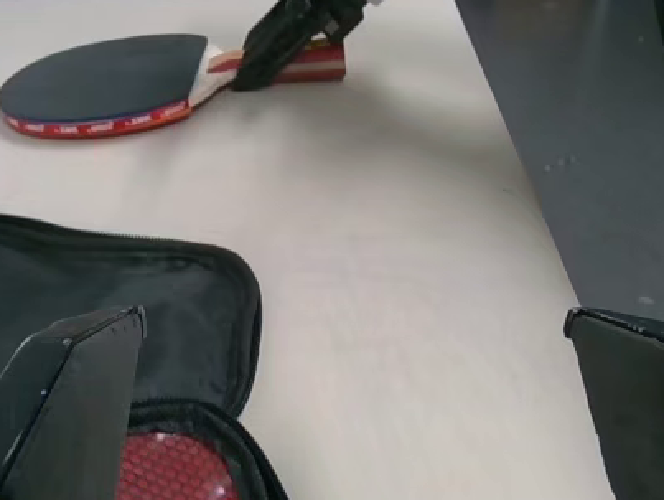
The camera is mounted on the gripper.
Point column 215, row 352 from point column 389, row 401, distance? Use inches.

2.8 inches.

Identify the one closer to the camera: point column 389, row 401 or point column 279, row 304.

Point column 389, row 401.

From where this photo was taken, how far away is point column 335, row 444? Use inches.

9.2 inches.

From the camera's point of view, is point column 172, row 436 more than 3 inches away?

Yes.

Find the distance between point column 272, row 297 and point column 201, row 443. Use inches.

3.7 inches.

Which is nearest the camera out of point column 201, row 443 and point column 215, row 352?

Point column 201, row 443.

